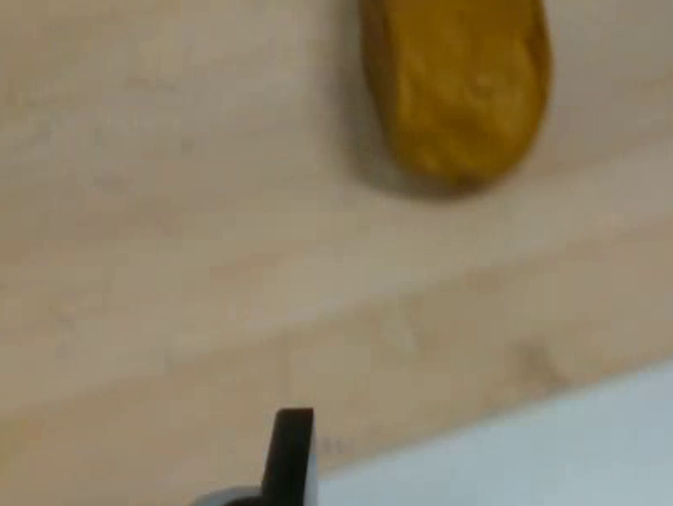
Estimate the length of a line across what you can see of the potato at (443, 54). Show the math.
Physical span: about 5.9 cm
Endpoints: (363, 58), (550, 49)
Span in the image = sqrt((550 - 363)^2 + (58 - 49)^2) = 187 px
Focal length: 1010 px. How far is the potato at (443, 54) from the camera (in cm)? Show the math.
Distance = focal length * physical span / span in the image = 1010 * 5.9 / 187 = 31.9 cm
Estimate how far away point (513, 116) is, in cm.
31.0
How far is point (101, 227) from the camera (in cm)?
31.5
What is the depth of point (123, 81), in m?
0.334
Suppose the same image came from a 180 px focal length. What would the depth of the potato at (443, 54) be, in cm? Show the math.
Distance = focal length * physical span / span in the image = 180 * 5.9 / 187 = 5.7 cm
